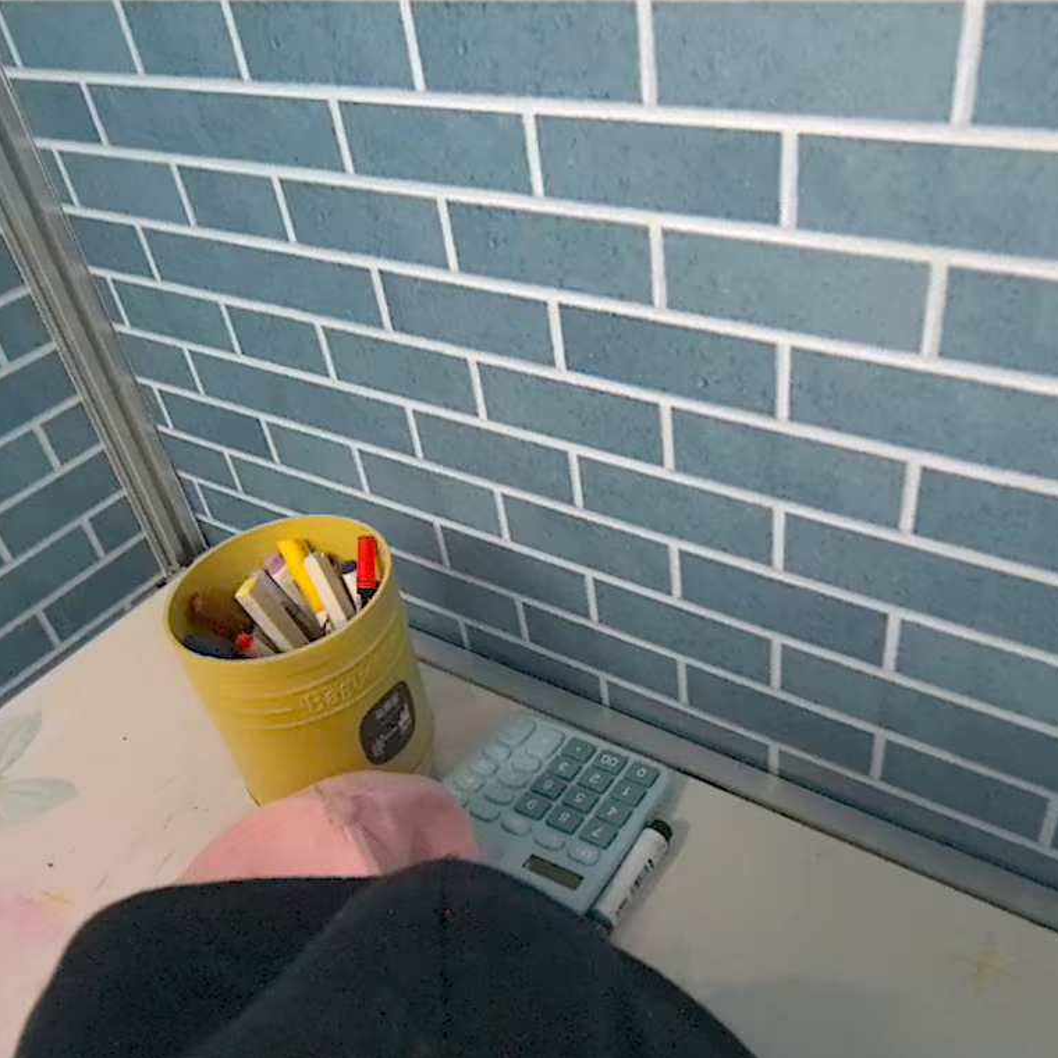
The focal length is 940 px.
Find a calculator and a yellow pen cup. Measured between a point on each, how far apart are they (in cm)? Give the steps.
Calculator: pixel (556, 792), depth ≈ 54.8 cm
Yellow pen cup: pixel (305, 656), depth ≈ 45.2 cm
Difference across the image ≈ 14.1 cm
Depth difference = 54.8 - 45.2 = 9.6 cm
Straight-line distance = √(difference across the image² + depth difference²) = √(14.1² + 9.6²) = 17.1 cm
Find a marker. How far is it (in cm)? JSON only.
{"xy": [635, 872], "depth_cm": 51.1}
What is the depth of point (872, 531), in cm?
44.8
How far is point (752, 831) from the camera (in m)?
0.54
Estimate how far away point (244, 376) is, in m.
0.67
